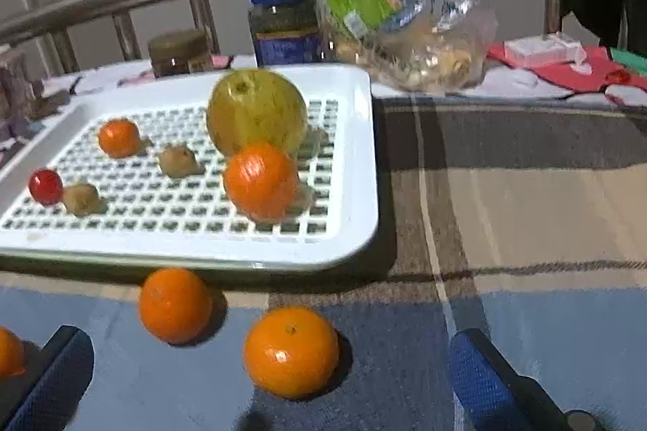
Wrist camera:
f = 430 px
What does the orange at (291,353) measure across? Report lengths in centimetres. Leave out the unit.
4.0
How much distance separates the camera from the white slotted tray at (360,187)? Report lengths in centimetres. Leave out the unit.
23.5
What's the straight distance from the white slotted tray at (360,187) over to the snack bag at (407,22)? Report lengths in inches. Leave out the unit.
9.2
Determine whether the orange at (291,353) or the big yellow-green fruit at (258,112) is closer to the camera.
orange
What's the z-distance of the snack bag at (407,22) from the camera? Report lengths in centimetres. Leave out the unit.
37.1
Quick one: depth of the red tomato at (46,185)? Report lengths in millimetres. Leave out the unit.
307
